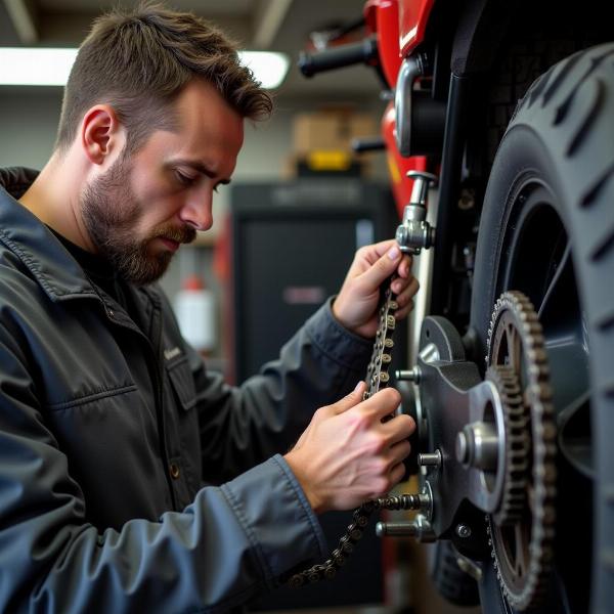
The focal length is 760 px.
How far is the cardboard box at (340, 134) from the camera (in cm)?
353.5
